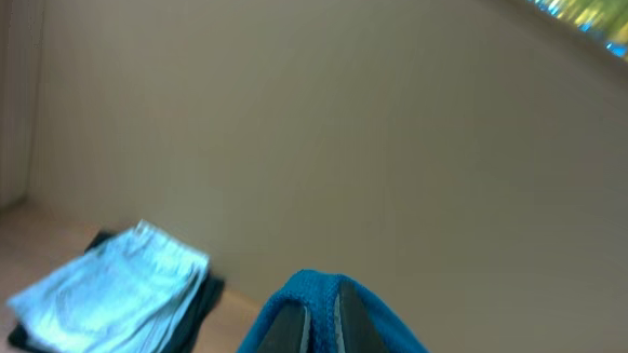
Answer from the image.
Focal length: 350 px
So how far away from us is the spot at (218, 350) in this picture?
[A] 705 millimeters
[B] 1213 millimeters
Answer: [A]
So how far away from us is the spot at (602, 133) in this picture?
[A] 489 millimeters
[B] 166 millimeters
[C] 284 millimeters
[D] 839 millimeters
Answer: [A]
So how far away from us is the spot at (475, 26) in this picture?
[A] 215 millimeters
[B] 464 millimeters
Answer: [B]
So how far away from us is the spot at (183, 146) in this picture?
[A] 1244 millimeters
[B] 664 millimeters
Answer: [B]
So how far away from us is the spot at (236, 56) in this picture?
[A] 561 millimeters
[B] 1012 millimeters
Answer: [A]
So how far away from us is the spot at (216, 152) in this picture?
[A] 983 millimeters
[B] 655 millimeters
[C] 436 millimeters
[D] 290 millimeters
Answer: [B]
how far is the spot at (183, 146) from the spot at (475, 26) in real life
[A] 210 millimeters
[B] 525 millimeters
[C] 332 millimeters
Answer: [B]
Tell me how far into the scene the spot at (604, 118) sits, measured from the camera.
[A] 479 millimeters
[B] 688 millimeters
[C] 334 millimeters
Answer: [A]
